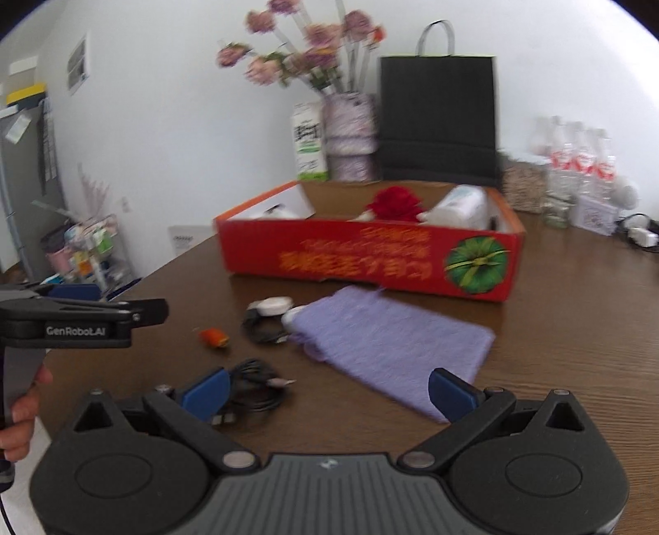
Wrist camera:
In this picture, how far from the camera is the surface at (180, 166)?
a) 470 mm b) 1029 mm
b
The surface at (564, 207) or the surface at (214, 305), which one's closer?
a) the surface at (564, 207) b) the surface at (214, 305)
b
Check whether the distance from the camera to the surface at (88, 329) is below 60 mm.
a) No b) Yes
a
how far the surface at (135, 317) from the surface at (88, 329)
a) 84 mm b) 335 mm c) 167 mm d) 42 mm
d
At what distance from the camera does the surface at (386, 45) appear?
a) 546 mm b) 1128 mm
a
Determine whether the surface at (251, 208) or the surface at (135, 317) is closer to the camera.
a) the surface at (135, 317) b) the surface at (251, 208)
a
Tell me how far it is between the surface at (251, 208) and the surface at (180, 166).
a) 479 mm b) 889 mm
b
